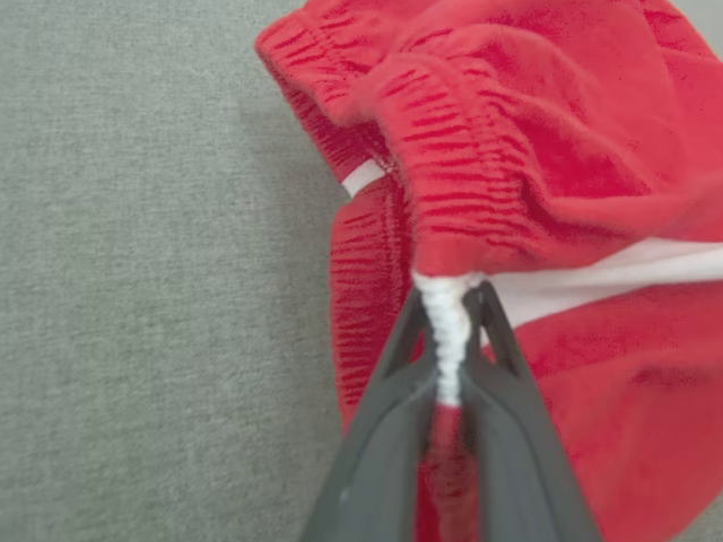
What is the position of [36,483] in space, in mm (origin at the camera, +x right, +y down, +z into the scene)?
(-67, 44, 127)

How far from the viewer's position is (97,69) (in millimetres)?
193

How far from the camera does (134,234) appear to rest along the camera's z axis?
159 mm

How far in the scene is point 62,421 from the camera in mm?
133

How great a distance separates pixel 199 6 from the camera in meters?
0.23

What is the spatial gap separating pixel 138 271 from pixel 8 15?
0.12 meters

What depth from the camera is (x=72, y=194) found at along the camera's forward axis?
163mm

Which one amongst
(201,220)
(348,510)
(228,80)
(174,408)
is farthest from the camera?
(228,80)

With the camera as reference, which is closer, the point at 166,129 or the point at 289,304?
the point at 289,304

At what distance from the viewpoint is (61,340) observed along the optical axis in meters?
0.14

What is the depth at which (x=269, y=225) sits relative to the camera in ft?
0.55

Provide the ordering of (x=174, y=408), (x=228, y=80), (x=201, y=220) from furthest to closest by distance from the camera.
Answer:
(x=228, y=80), (x=201, y=220), (x=174, y=408)

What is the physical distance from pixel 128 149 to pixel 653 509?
0.591ft

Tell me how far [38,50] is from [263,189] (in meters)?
0.09

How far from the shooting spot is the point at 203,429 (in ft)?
0.45

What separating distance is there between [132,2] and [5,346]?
5.69 inches

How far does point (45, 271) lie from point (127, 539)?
68 mm

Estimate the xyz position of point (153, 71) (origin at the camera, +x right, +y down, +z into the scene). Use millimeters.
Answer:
(-71, -69, 196)

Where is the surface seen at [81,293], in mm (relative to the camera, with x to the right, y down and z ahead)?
(-69, 5, 148)

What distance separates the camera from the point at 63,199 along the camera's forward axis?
162 mm

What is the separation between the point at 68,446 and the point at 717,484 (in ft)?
0.55

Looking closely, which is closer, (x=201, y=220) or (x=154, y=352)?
(x=154, y=352)
